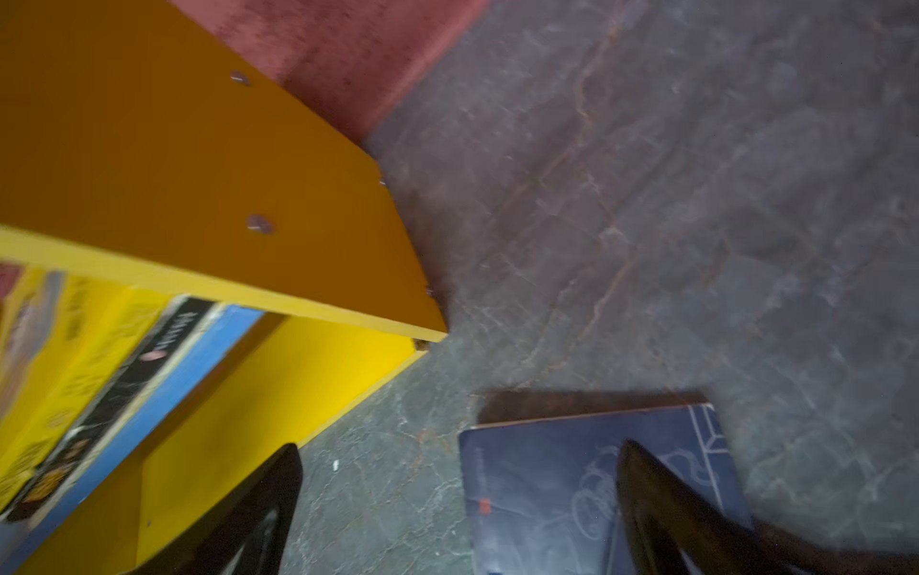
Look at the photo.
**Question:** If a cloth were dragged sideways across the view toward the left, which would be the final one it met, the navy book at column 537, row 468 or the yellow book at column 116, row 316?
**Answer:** the yellow book

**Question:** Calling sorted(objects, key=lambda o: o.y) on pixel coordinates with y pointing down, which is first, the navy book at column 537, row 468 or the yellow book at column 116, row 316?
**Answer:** the yellow book

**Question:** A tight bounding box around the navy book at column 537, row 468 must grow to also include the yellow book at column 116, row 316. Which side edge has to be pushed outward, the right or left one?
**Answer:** left

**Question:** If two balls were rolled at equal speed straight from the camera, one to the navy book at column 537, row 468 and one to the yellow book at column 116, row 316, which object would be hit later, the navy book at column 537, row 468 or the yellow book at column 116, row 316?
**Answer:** the navy book

